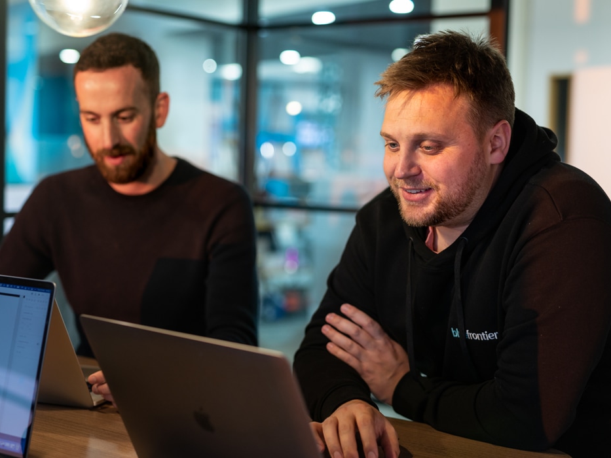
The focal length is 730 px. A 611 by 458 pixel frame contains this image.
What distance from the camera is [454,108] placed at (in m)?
1.52

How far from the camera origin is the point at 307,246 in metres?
4.61

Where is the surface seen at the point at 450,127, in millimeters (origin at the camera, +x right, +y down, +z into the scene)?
(302, -212, 1521)

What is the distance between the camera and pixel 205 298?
2.22 m

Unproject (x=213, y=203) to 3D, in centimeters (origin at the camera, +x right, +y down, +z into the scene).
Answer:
(-28, -8, 226)

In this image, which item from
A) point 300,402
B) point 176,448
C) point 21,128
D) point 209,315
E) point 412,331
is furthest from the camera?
point 21,128

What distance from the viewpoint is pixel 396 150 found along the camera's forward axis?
1598 mm

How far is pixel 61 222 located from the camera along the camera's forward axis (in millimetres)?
2334

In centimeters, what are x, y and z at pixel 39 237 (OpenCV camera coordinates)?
(-84, 3, 233)

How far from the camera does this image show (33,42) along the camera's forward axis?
3647 millimetres

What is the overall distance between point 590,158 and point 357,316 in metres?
2.14

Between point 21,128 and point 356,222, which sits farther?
point 21,128

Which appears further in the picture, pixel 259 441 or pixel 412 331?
pixel 412 331

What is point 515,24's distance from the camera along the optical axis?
367 cm

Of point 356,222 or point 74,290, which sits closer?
point 356,222

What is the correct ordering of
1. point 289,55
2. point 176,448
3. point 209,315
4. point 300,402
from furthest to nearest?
point 289,55
point 209,315
point 176,448
point 300,402

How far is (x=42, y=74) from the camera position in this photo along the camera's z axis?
372 centimetres

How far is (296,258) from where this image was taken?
4688mm

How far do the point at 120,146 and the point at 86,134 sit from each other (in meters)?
0.11

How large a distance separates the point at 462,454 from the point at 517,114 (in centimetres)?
79

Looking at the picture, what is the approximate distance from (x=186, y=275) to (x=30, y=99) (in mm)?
1938

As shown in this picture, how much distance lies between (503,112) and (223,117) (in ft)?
11.1

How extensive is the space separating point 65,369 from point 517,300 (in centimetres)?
90
